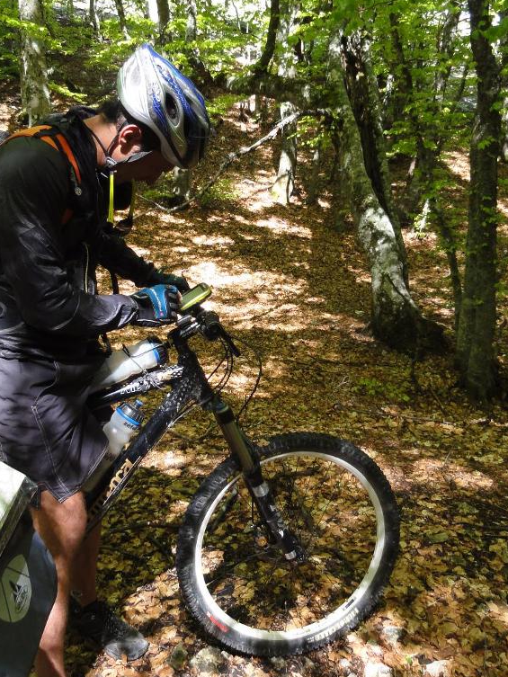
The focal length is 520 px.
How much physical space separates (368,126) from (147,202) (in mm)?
8660

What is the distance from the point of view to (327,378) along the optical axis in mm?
7676

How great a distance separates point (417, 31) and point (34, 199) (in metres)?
10.3

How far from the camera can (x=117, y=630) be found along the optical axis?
2953mm

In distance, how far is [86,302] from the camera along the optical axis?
214 cm

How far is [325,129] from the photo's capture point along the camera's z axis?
9.47 metres

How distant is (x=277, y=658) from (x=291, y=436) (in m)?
1.20

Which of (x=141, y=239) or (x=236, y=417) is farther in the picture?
(x=141, y=239)

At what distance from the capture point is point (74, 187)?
7.01 feet

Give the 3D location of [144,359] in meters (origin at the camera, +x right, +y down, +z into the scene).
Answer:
(-0.56, 0.10, 2.59)

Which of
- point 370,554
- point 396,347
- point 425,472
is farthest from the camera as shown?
point 396,347

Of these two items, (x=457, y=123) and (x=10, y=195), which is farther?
(x=457, y=123)

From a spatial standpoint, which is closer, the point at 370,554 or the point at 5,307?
the point at 5,307

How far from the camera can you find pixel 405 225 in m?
16.8

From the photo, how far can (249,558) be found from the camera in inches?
133

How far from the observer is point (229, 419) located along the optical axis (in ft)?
9.08

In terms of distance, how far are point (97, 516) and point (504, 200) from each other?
2125 centimetres

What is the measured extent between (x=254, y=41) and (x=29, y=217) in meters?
14.3

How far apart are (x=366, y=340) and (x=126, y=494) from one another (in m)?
5.64

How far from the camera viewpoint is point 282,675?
2799 millimetres

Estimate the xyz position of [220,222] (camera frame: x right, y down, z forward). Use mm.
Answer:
(-1062, -3660, 15979)

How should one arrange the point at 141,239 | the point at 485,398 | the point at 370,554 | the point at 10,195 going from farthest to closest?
the point at 141,239, the point at 485,398, the point at 370,554, the point at 10,195

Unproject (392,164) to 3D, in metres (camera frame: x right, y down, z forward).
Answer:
(6.20, -7.84, 23.13)
